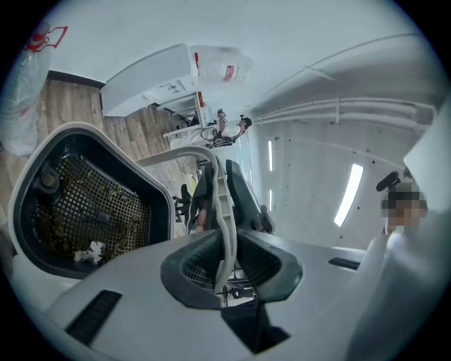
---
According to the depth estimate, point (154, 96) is 68 cm from the camera.
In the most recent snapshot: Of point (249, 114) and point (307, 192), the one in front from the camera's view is point (307, 192).
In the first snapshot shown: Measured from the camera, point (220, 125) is 194 cm away.
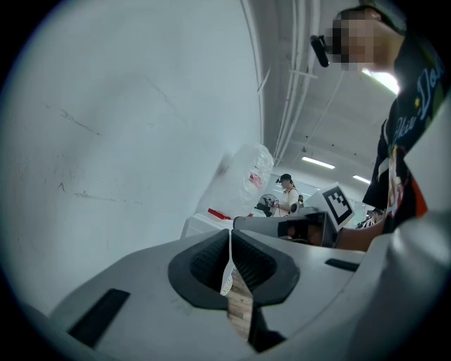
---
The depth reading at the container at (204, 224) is 44 cm.
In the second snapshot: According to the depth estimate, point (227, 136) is 63 cm from the camera.
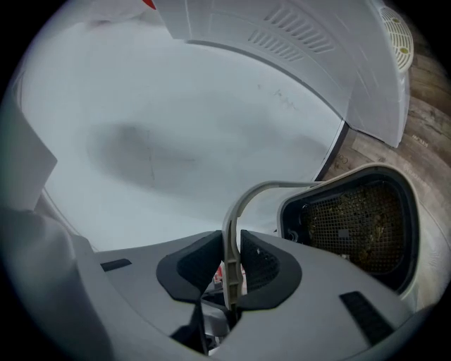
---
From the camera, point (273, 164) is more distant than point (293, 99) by 14 cm.
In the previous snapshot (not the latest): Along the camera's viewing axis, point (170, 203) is 36 cm out.
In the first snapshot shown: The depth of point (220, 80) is 115 cm.
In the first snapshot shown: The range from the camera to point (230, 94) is 173 cm.
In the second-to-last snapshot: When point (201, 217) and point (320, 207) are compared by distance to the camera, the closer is point (320, 207).
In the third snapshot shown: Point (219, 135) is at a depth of 31 cm.
